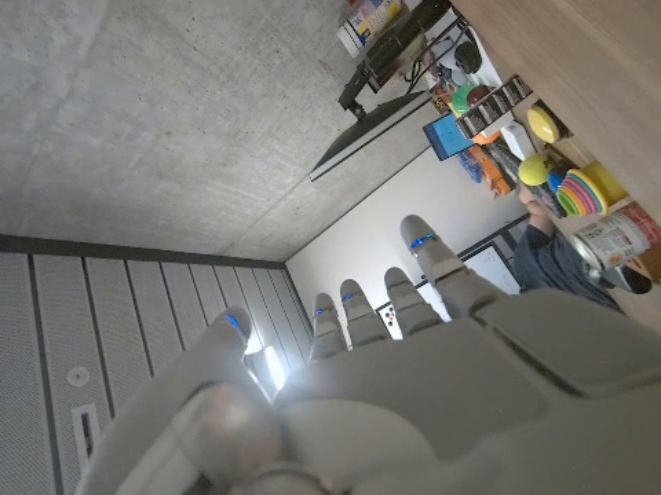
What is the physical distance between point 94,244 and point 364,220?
5.946 feet

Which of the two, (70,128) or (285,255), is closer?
(70,128)

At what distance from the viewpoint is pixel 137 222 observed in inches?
56.30

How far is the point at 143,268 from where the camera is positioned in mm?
1569

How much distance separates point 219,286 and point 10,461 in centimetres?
124.3

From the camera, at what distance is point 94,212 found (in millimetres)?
1245

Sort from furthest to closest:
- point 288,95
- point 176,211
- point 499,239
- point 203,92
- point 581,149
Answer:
point 499,239, point 176,211, point 288,95, point 203,92, point 581,149

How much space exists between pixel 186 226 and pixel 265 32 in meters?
1.024

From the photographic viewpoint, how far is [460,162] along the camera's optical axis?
218.6 centimetres

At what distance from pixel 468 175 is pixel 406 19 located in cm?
165.5

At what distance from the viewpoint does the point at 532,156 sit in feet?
2.540

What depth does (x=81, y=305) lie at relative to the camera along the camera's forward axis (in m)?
1.224

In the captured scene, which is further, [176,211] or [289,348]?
[289,348]

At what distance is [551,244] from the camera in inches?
54.54

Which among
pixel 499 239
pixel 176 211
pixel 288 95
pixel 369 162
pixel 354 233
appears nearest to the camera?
pixel 288 95

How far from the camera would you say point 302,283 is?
2.703 meters

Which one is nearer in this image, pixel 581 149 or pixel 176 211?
pixel 581 149

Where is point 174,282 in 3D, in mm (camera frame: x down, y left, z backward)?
(190, 926, -1689)

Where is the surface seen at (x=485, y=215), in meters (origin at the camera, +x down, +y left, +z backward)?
(-0.185, -0.974, -2.112)

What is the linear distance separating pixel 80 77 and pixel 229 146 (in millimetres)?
582

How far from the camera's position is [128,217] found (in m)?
1.380

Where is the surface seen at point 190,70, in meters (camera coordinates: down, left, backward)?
(-0.544, 0.472, -0.996)

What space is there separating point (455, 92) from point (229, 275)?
1681mm
